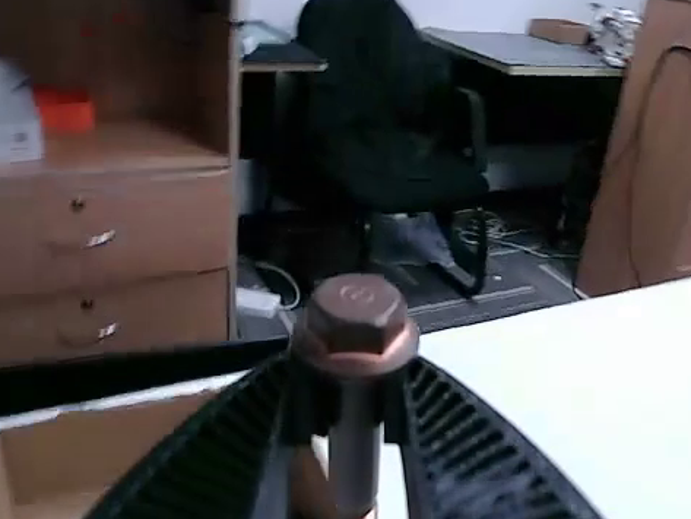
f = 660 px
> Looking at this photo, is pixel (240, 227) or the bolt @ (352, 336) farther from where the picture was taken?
Pixel (240, 227)
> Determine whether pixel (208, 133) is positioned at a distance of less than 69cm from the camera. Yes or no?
No
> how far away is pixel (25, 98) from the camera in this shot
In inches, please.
44.8in
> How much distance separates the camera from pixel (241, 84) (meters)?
1.806m
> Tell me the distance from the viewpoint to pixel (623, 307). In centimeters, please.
58.4cm
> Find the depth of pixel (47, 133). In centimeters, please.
118.2cm
